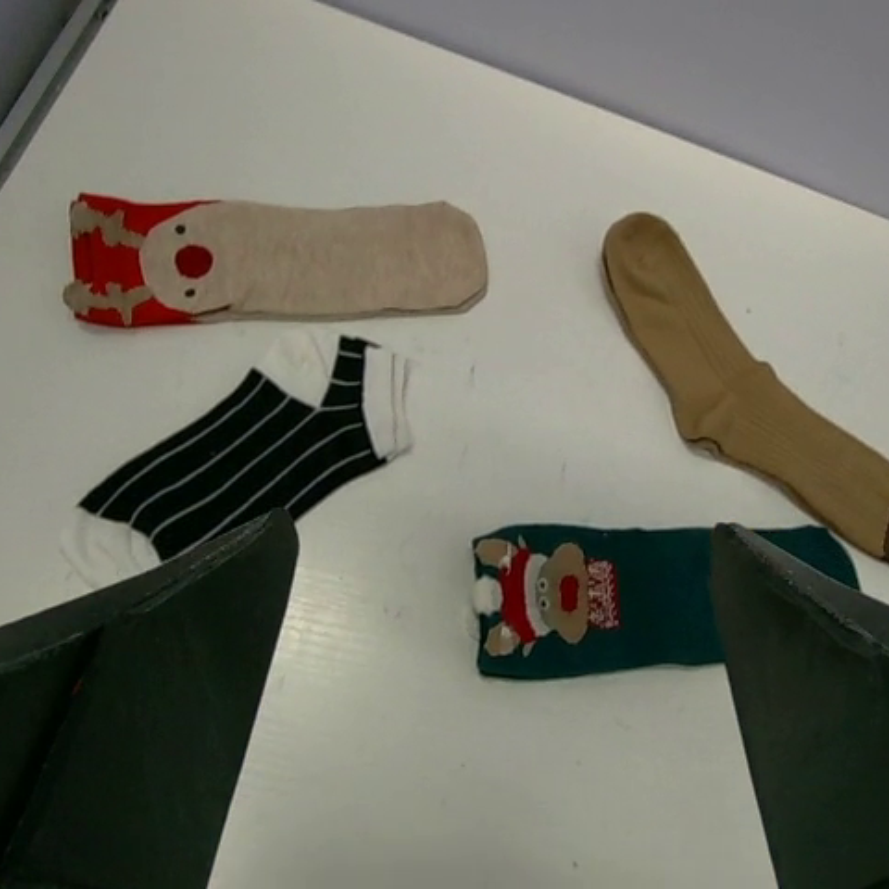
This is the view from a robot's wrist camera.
If someone accidentally deleted half the image and the brown sock located at (736, 408) survived, which half went, left or right?
Answer:
left
If you cut out the beige red-toed sock located at (195, 260) and the dark teal fabric sock located at (571, 601) and pasted them in a row keeping their left-to-right order, which would be leftmost, the beige red-toed sock located at (195, 260) or the dark teal fabric sock located at (571, 601)?
Answer:
the beige red-toed sock
Reading this photo left to right like a line of text, which comes first, the brown sock located at (736, 408) or the beige red-toed sock located at (195, 260)?
Answer:
the beige red-toed sock
